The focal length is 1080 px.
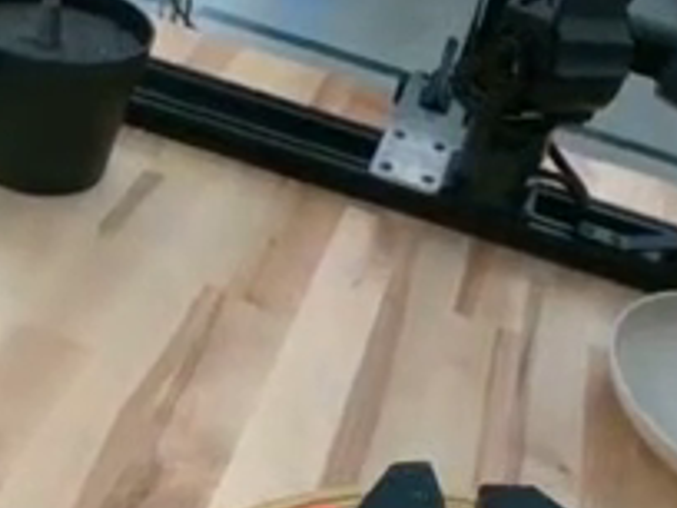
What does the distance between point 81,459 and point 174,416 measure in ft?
0.179

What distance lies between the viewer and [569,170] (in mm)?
790

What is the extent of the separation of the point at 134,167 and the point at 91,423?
242mm

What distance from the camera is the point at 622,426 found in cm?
60.5

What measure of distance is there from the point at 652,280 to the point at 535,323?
109 millimetres

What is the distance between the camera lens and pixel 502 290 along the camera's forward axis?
0.694 m

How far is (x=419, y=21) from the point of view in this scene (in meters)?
3.368

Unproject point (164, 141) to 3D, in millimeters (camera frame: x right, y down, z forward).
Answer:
(-119, -77, 752)

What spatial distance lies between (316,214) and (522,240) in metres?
0.143

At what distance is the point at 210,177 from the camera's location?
72.9cm

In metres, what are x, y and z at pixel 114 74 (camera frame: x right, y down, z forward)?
(-0.129, -0.103, 0.634)

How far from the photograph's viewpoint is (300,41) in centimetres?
304.9

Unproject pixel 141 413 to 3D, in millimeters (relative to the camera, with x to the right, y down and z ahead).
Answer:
(-97, 79, 530)

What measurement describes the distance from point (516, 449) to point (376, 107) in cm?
36.9

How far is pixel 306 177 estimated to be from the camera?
0.751 metres

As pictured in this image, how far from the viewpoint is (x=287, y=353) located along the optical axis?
1.946ft

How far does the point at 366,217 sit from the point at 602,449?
235 mm

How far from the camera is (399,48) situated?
3161 mm
